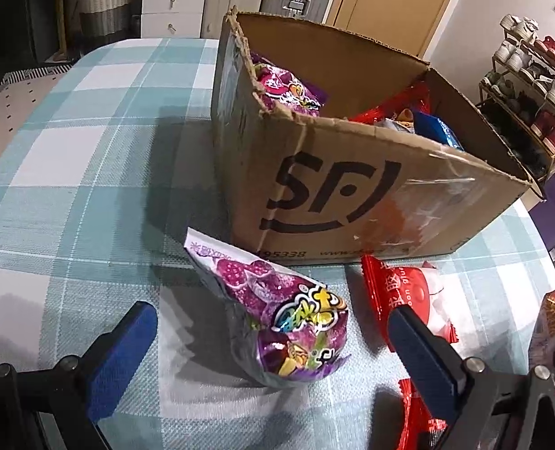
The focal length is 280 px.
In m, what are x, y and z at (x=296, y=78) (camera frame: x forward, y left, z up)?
(0.239, -0.019, 0.140)

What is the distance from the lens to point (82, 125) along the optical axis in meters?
0.239

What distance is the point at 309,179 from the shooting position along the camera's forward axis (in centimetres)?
12.0

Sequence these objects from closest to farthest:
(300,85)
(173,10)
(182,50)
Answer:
(300,85) < (182,50) < (173,10)

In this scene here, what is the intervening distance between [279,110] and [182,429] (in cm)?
17.0

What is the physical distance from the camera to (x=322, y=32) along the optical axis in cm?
21.5

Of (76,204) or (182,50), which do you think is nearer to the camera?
(76,204)

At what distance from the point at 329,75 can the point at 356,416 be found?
30.3 cm

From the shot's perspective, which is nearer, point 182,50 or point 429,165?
point 429,165

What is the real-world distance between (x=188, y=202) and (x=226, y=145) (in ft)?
0.220

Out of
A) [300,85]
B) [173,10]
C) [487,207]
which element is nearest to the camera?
[487,207]

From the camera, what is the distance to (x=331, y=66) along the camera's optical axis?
248 millimetres

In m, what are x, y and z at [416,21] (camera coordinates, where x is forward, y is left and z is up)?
(1.920, -1.380, 2.001)

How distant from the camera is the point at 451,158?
0.117 meters

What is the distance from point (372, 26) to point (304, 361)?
2.862 meters

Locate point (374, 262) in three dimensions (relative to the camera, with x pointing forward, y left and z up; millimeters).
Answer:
(198, -72, -28)

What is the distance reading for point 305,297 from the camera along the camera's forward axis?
12.3cm

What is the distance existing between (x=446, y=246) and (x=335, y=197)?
163mm

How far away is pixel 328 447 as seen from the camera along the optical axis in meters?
0.131

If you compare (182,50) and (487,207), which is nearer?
(487,207)

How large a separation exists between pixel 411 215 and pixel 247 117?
0.115 meters

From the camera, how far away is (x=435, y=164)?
0.391ft

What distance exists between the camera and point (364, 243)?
0.181 m
